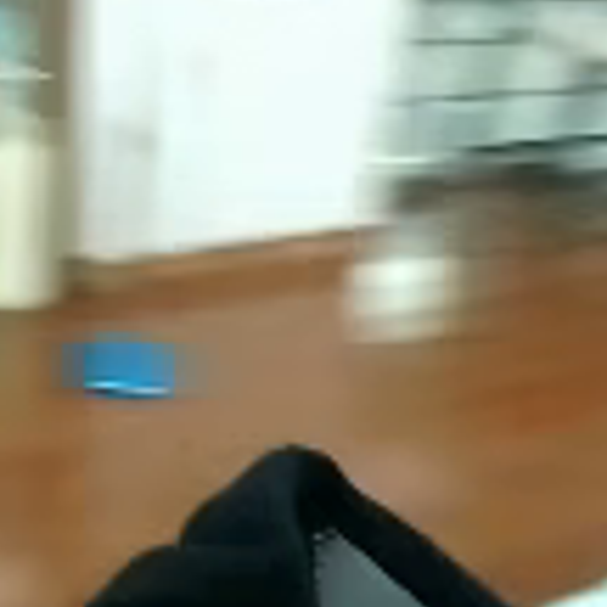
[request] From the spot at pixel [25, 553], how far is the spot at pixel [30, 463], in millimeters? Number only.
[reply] 139
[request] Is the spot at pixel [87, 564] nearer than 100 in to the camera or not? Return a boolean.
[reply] true
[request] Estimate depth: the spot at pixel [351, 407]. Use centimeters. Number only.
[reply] 148.3
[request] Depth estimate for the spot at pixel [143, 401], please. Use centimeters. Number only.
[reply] 142.5
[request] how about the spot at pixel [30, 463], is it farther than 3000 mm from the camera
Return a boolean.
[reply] false
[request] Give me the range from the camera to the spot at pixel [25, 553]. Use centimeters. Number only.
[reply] 117.1
